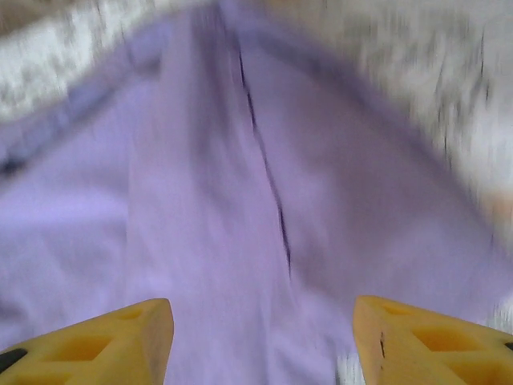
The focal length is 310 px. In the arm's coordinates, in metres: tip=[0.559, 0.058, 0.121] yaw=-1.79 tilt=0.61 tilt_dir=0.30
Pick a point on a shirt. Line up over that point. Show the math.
Shirt: at (240, 208)
Spot straight below the gripper: (315, 265)
Offset right in the image ≈ -0.046 m
Offset up in the image ≈ 0.034 m
Image right, in the arm's axes = (cos(yaw), sin(yaw)) = (cos(-1.79), sin(-1.79)) = (-0.217, -0.976)
Image up, in the arm's axes = (-sin(yaw), cos(yaw)) = (0.976, -0.217)
Move = offset right × image right + offset up × image up = -0.046 × (-0.217, -0.976) + 0.034 × (0.976, -0.217) = (0.043, 0.038) m
Target = tip + move = (0.559, 0.058) + (0.043, 0.038) = (0.602, 0.096) m
Distance to move = √(0.043² + 0.038²) = 0.057 m
Lined up already (within 0.02 m)? 0.057 ≥ 0.02, so no
